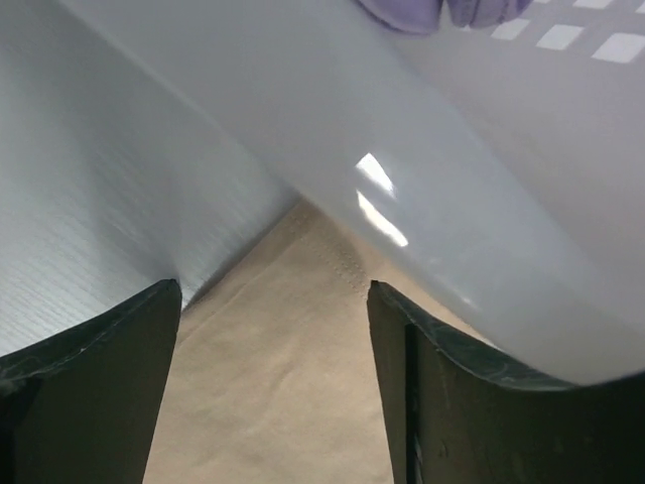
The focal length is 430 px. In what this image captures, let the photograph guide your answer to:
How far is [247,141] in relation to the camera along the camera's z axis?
5.31 inches

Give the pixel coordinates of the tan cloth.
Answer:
(288, 374)

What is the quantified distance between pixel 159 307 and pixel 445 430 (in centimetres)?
8.4

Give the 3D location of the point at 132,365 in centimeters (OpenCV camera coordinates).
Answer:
(-4.6, 3.0, 10.1)

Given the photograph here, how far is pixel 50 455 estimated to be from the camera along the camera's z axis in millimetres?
68

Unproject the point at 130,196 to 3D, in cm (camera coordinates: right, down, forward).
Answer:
(-6.1, -1.4, 13.1)

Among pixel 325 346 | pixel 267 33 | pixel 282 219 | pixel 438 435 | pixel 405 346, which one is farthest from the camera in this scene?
pixel 325 346

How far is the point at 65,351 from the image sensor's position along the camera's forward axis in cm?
8.2

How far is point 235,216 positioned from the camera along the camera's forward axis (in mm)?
143

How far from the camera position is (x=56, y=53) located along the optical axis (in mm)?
112

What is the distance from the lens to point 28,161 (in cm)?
12.0

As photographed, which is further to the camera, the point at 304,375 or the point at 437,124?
the point at 304,375

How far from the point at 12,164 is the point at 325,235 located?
10.0 cm

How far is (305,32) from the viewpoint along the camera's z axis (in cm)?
12.8

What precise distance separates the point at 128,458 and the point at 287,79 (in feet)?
0.368

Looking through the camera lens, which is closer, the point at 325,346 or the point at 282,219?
the point at 282,219

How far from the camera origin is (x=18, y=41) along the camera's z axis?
10.9 cm

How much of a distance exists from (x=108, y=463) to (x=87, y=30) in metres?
0.109
